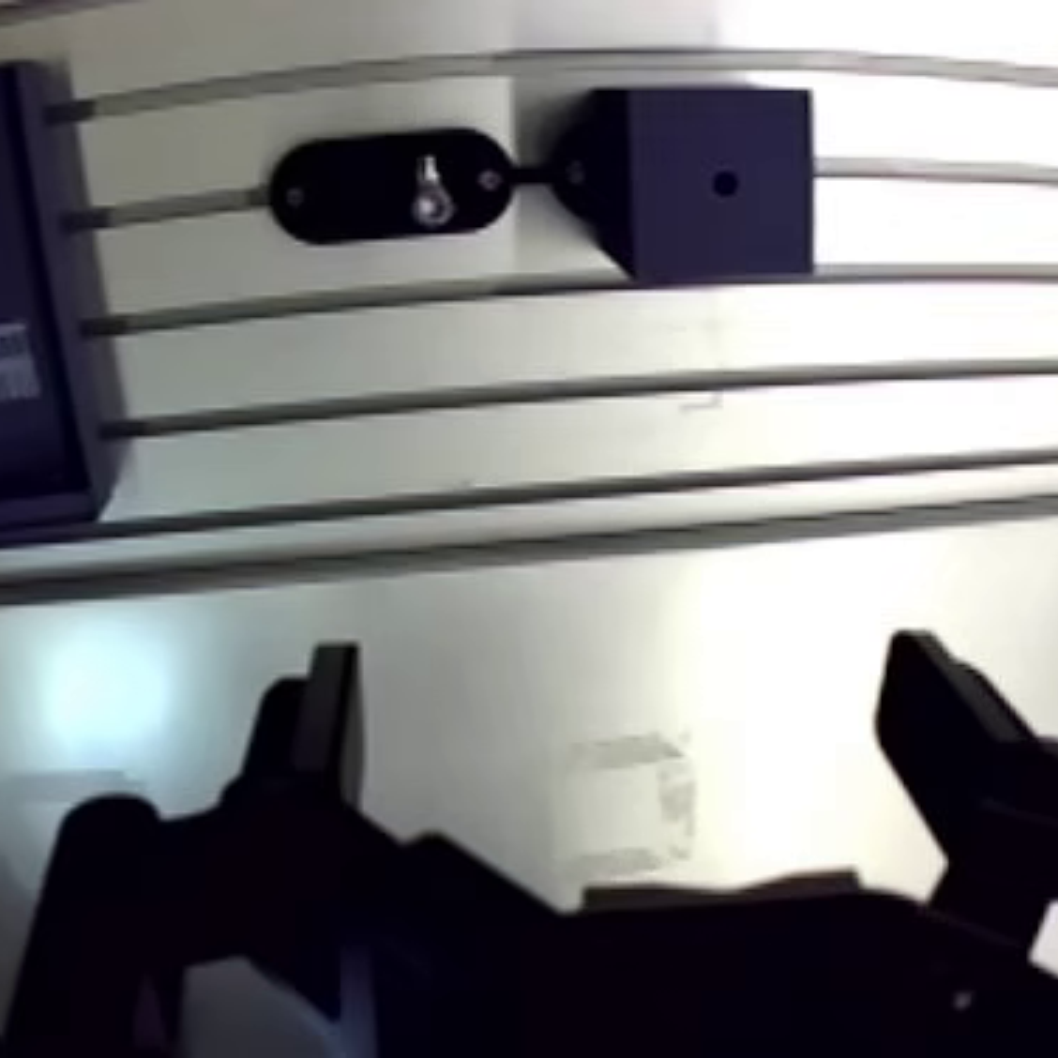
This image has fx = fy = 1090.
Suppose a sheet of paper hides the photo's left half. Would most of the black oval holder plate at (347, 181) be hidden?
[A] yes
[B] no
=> A
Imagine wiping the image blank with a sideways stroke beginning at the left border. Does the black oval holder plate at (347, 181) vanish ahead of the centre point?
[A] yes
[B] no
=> A
